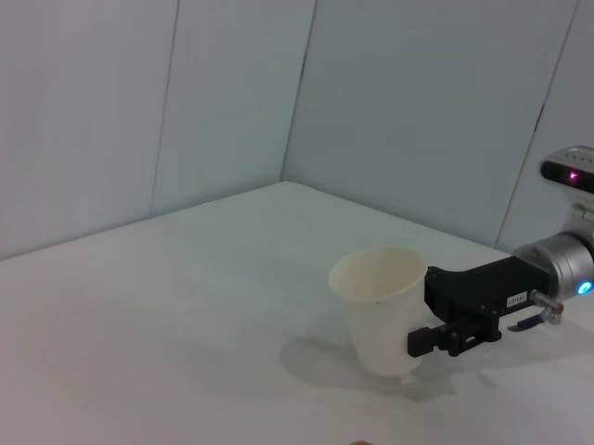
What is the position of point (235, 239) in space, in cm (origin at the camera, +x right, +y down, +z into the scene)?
(-6.7, 1.8, 68.3)

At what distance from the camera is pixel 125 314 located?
1.532 ft

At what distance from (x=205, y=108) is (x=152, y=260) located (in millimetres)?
243

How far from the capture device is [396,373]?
0.446 metres

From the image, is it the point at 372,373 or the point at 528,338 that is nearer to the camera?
the point at 372,373

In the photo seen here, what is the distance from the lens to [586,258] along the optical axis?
46.6 centimetres

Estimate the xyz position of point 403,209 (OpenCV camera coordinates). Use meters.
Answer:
(0.186, -0.026, 0.935)

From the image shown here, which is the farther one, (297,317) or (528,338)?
(528,338)

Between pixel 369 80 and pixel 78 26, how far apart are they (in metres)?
0.518

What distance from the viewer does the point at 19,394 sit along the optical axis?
352 mm

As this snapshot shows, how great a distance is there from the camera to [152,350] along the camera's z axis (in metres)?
0.428

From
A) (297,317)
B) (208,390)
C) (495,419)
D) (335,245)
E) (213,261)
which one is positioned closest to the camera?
(208,390)

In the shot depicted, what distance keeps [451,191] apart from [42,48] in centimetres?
63.0

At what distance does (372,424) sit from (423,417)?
0.047m

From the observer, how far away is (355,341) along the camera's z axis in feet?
1.482

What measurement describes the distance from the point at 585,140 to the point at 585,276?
1.384 ft

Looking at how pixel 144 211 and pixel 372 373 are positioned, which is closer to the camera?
pixel 372 373

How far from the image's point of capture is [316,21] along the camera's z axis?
93.2 cm

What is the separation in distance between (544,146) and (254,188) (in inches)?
17.42

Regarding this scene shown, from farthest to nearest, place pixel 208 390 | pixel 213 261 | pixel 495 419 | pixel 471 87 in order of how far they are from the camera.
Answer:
pixel 471 87
pixel 213 261
pixel 495 419
pixel 208 390

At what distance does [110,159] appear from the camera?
0.596 m

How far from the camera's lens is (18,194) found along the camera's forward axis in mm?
502

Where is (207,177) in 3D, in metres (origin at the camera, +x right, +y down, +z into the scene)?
(-0.115, -0.066, 0.780)
